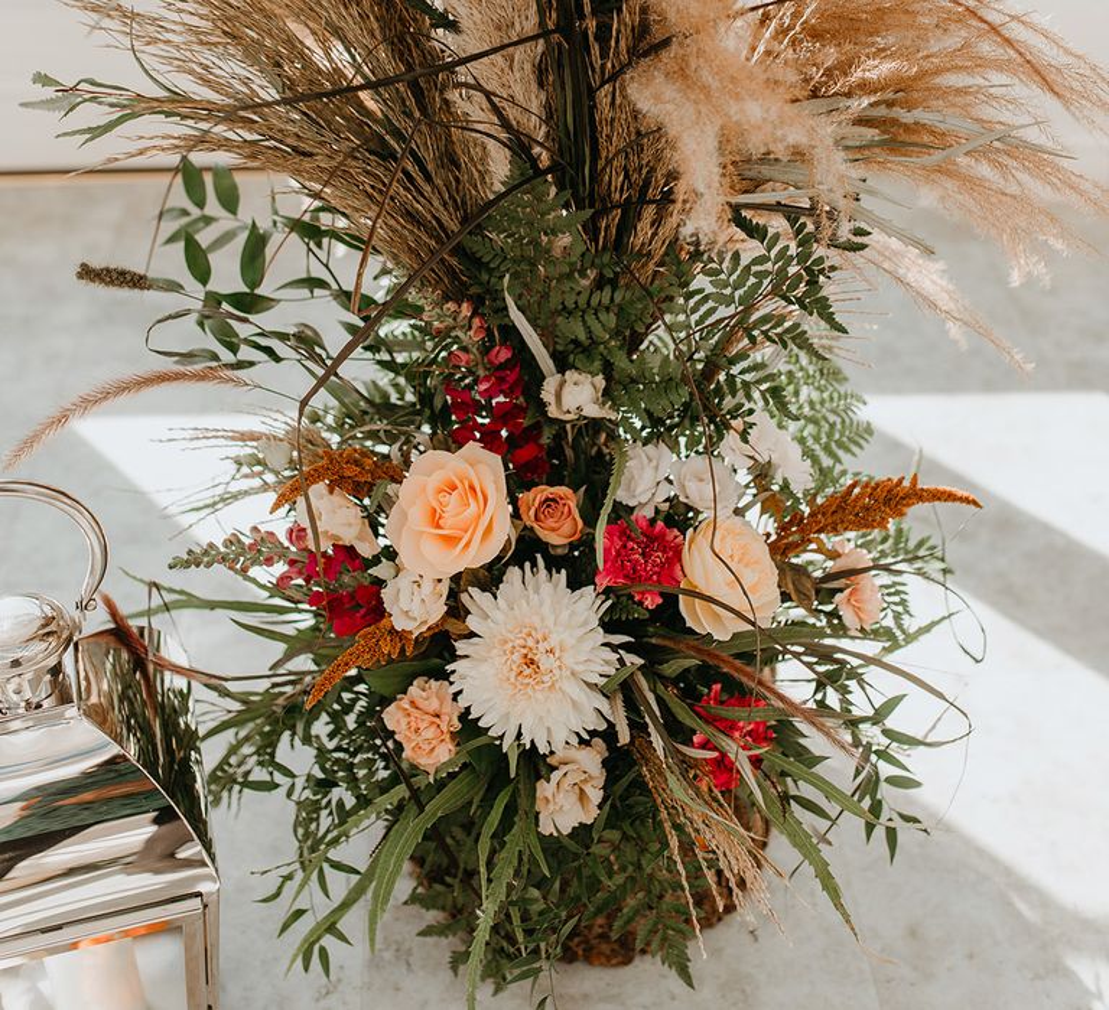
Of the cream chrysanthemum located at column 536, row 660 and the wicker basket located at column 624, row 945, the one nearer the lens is the cream chrysanthemum.
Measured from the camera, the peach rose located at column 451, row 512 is 107 cm away.
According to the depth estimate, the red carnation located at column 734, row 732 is 116 cm from the camera.
